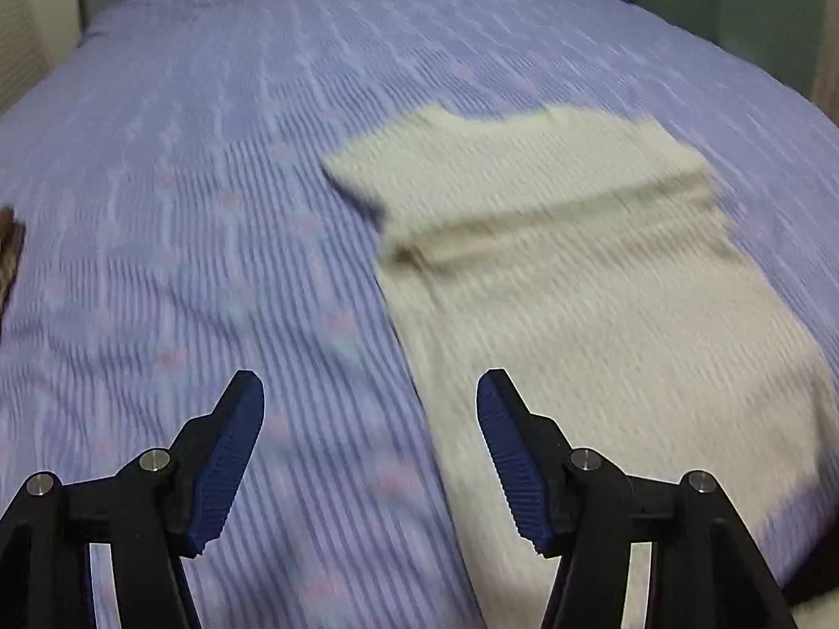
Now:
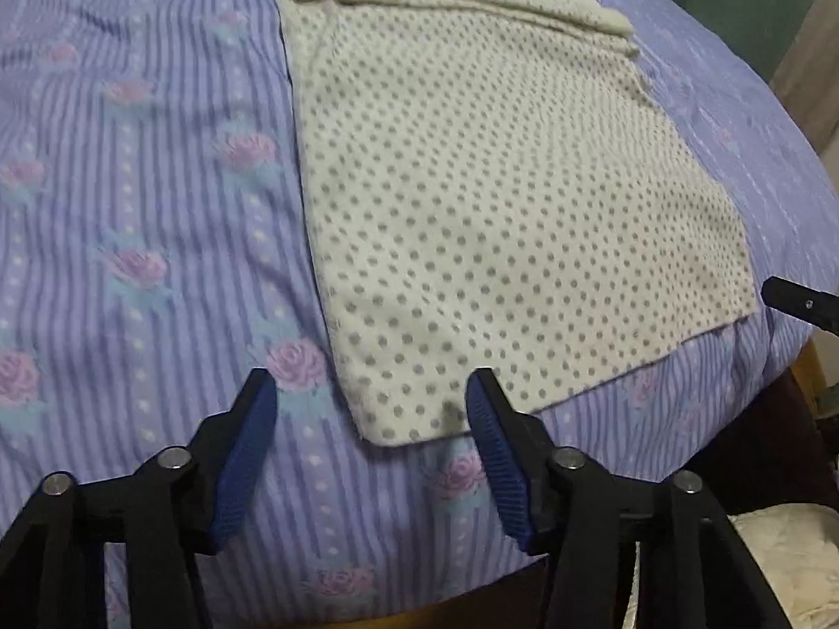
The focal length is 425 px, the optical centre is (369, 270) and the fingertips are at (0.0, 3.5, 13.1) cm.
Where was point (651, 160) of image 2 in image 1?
[745, 343]
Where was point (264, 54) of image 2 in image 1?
[386, 368]
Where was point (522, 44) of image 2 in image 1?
[616, 251]
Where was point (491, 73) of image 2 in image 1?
[596, 317]
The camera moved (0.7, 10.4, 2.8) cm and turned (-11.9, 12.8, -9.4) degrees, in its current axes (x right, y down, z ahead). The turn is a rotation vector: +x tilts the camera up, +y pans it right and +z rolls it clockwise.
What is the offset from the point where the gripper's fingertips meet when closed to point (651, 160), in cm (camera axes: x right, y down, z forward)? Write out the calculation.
Same point in image 1: (745, 343)
Lens distortion: too large to triangulate
Depth by eye ~ 21.3 cm
Right of the camera ~ 17.4 cm
Down from the camera ~ -6.8 cm
Offset = (right, down, depth) - fingertips = (17.4, -6.8, 21.3) - (0.0, 3.5, 13.1) = (17.4, -10.3, 8.2) cm
Between the fingers? no
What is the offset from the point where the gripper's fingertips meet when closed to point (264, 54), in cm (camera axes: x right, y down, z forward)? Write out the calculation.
Same point in image 1: (386, 368)
Lens distortion: too large to triangulate
Depth by eye ~ 17.9 cm
Right of the camera ~ -5.0 cm
Down from the camera ~ -10.3 cm
Offset = (right, down, depth) - fingertips = (-5.0, -10.3, 17.9) - (0.0, 3.5, 13.1) = (-5.0, -13.8, 4.8) cm
Between the fingers? no
